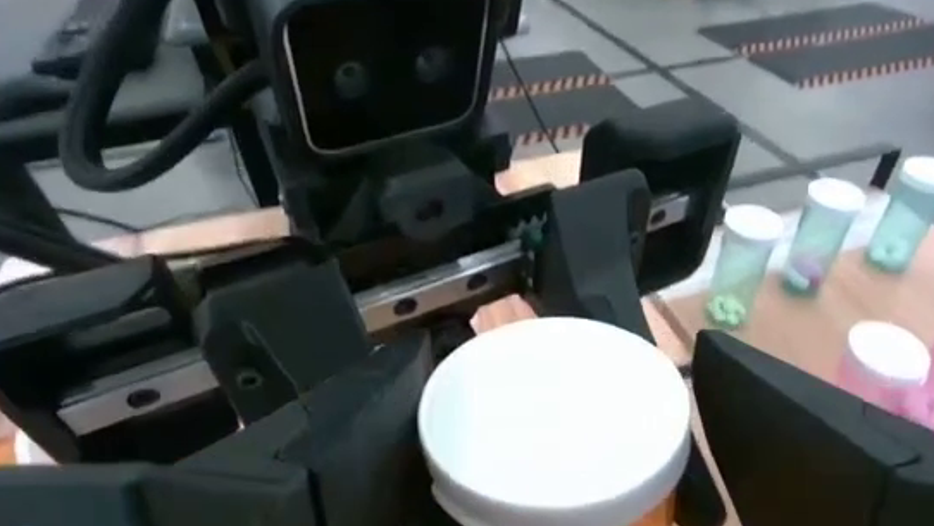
(1) What's the along-axis gap between the gripper tips and the bottle at (927, 185)?
[A] 10.6 centimeters
[B] 18.4 centimeters
[C] 3.5 centimeters
[D] 6.1 centimeters
Solution: B
(2) how far r the fingers from the white cap at (552, 418)
[A] 1.5 centimeters
[B] 4.7 centimeters
[C] 8.4 centimeters
[D] 2.6 centimeters
Solution: D
(3) Which way should I jog the tool to line it up with the bottle at (927, 185), left or right?
[A] left
[B] right
Solution: B
